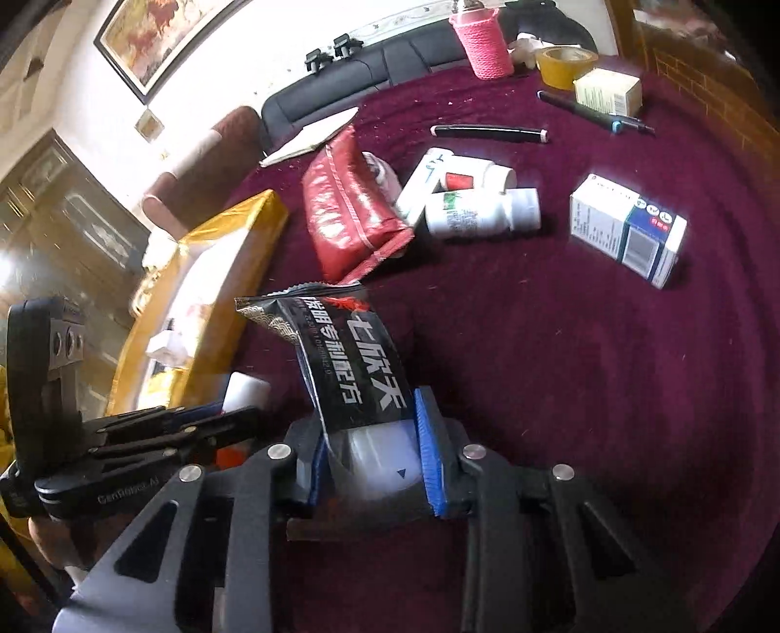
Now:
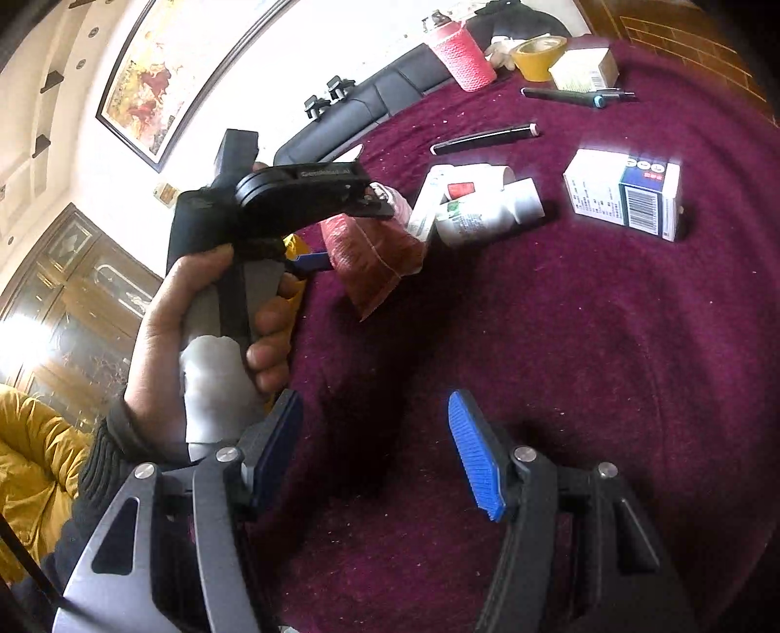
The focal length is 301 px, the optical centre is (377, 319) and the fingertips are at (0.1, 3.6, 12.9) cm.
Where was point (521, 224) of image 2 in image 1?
[514, 231]
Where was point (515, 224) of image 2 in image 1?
[508, 229]
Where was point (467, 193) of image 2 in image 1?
[465, 187]
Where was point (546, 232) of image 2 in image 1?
[537, 245]
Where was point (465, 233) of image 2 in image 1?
[456, 228]
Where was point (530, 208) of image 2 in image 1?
[527, 218]
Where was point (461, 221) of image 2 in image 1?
[455, 215]
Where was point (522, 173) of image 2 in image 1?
[524, 178]
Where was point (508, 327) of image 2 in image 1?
[484, 333]
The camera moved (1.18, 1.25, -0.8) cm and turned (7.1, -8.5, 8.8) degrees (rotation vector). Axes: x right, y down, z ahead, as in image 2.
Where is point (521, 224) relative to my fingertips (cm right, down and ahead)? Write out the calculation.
Match in image 1: (514, 231)
Lens distortion: too large to triangulate
Estimated depth ≈ 18.1 cm
Right of the camera ≈ 9.9 cm
Down from the camera ≈ -6.5 cm
Offset = (right, down, depth) − fingertips = (9.9, -6.5, 18.1) − (0.1, 3.6, 12.9) = (9.8, -10.1, 5.2) cm
Between the fingers? no
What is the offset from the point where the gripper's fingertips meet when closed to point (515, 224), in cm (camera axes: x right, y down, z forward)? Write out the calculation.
Match in image 1: (508, 229)
Lens distortion: too large to triangulate
Estimated depth ≈ 18.2 cm
Right of the camera ≈ 9.4 cm
Down from the camera ≈ -6.5 cm
Offset = (right, down, depth) − fingertips = (9.4, -6.5, 18.2) − (0.1, 3.6, 12.9) = (9.3, -10.1, 5.3) cm
Between the fingers? no
